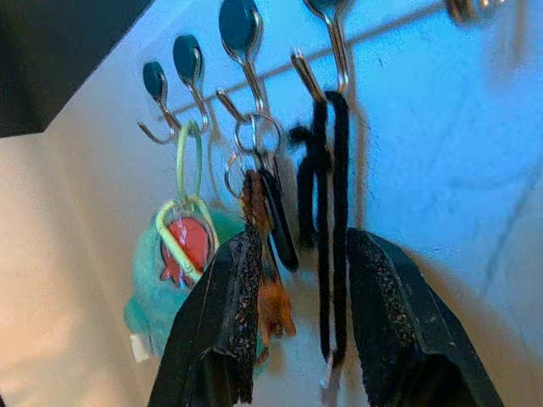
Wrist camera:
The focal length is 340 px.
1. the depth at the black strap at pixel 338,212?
11.1cm
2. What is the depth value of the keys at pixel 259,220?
11.7cm
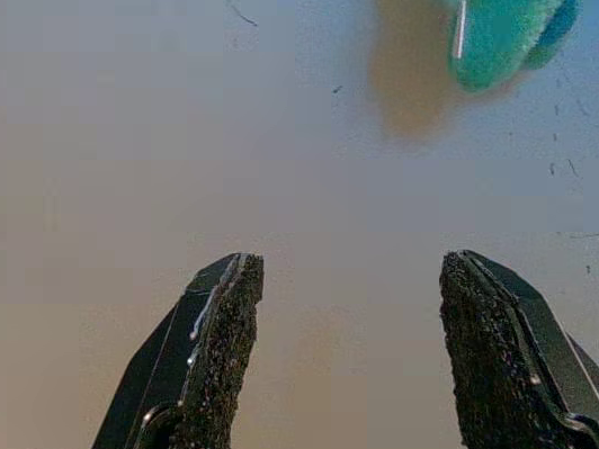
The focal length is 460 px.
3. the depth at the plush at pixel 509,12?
13.4cm
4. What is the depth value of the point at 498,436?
8.0cm
